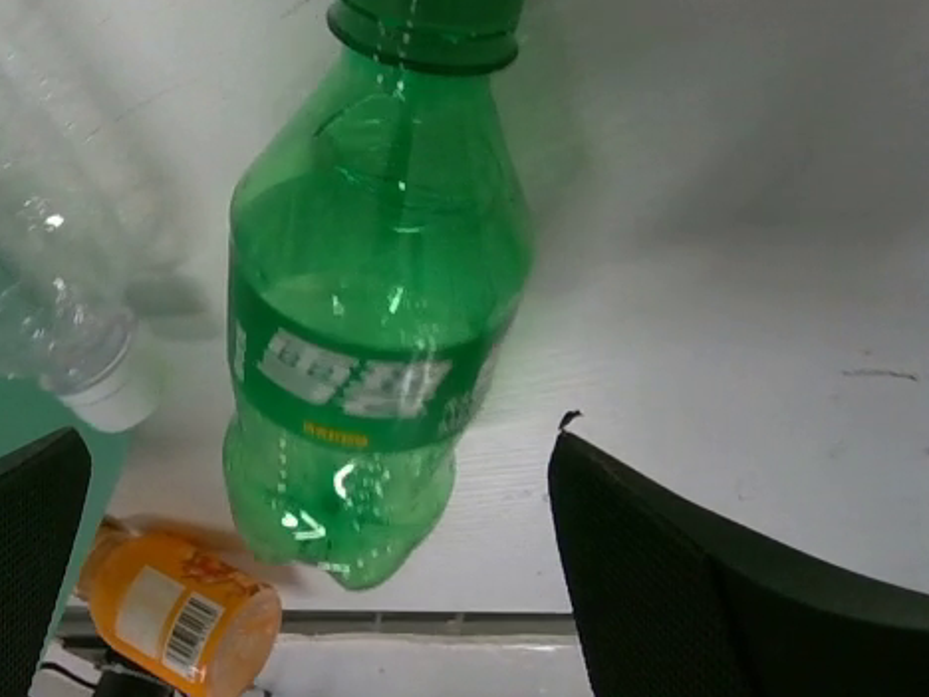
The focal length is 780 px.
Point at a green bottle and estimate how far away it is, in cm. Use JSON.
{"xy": [382, 322], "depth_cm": 13.9}
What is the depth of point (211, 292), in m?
0.229
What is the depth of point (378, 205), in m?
0.132
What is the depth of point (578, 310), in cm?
19.4
